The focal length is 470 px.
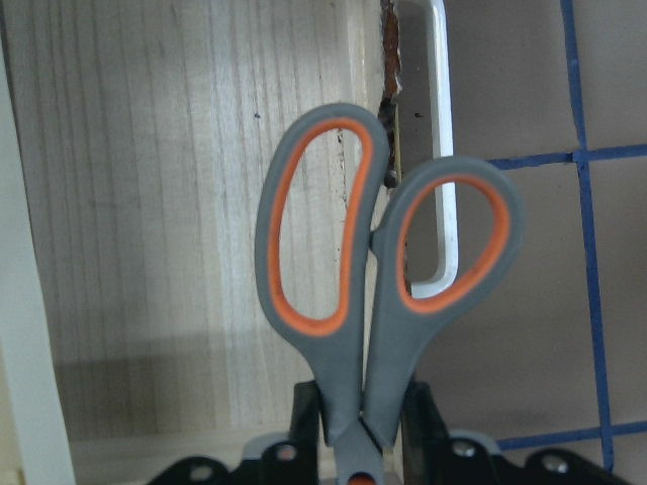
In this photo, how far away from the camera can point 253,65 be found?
0.273m

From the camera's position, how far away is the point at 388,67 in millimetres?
211

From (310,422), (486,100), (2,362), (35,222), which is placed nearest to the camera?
(310,422)

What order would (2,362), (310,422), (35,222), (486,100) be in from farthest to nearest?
1. (486,100)
2. (35,222)
3. (2,362)
4. (310,422)

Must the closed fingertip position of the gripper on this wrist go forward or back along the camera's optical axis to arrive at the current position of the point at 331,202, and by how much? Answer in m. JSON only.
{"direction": "forward", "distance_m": 0.118}

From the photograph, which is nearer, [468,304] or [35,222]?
[468,304]

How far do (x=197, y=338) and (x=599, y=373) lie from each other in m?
0.349

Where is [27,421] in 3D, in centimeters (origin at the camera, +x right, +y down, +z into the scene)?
(-10.6, 6.4, 16.6)

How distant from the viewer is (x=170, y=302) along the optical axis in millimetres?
272

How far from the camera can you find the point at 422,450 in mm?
123

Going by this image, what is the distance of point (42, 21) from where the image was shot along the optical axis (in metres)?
0.260

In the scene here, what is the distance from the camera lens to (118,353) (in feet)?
0.888

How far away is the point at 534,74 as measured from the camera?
39.4 cm

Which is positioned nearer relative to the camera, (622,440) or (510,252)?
(510,252)

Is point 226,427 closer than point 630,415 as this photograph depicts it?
Yes

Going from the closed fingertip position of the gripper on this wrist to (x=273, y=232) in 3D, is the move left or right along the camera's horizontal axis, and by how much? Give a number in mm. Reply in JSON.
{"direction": "left", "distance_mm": 28}

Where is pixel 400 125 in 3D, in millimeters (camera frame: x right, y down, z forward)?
(63, -98, 393)

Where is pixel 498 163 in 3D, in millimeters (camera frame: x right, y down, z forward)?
(146, -67, 397)

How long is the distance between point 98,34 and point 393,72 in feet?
0.564

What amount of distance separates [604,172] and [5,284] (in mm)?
429

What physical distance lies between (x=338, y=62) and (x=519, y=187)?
0.680ft

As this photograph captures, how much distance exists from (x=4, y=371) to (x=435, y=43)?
238 millimetres

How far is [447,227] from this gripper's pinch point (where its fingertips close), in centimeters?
12.3

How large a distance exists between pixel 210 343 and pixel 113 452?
85 millimetres

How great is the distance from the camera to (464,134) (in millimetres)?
395

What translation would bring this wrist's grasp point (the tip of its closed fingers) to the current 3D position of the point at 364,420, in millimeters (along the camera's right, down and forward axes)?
(1, 0, -9)

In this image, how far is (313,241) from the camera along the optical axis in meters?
0.277
